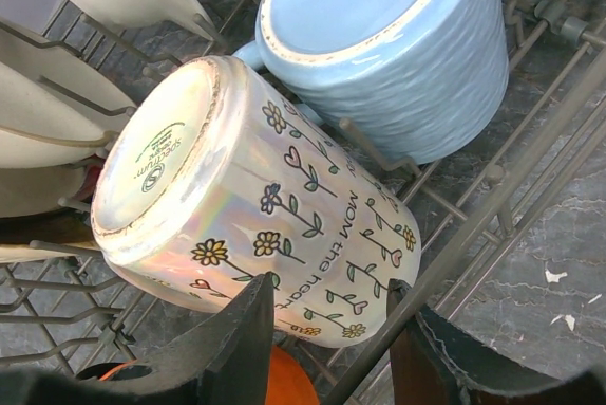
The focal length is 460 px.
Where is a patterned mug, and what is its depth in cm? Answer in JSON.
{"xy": [237, 198], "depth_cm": 15.1}
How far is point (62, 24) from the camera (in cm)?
44.3
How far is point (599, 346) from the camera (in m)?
0.234
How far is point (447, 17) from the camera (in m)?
0.169
